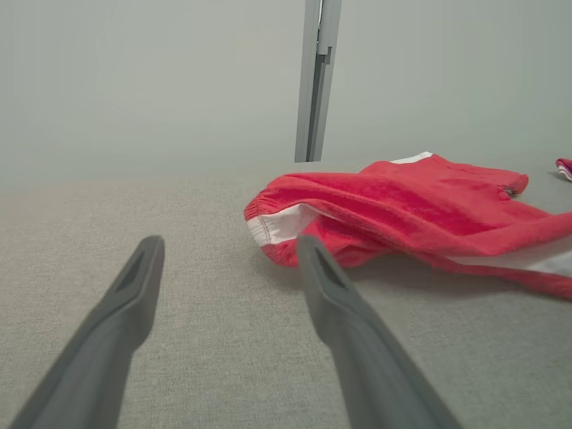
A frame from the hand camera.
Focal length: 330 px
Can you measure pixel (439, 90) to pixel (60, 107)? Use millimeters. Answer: 834
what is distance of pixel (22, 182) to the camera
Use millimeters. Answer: 670
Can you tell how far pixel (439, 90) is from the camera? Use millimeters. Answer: 817
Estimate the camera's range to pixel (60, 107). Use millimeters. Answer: 623
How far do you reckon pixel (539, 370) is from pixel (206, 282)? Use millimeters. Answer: 226
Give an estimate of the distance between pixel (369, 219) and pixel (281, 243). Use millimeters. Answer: 63
